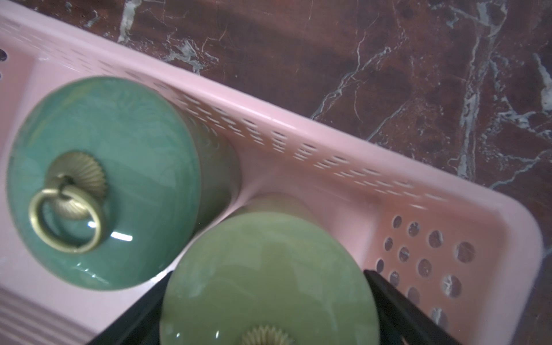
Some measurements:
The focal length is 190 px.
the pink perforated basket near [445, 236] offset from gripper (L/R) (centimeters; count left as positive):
-8.4
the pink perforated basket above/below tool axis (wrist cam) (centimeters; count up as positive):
1.9
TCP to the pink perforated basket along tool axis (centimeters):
0.9
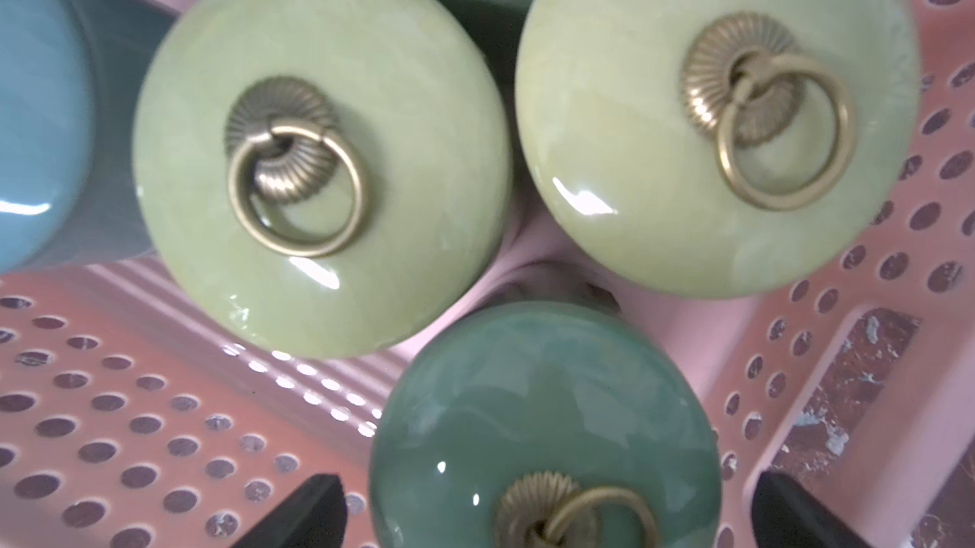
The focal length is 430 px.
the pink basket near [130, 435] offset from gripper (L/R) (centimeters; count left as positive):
13.9
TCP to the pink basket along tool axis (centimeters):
3.9
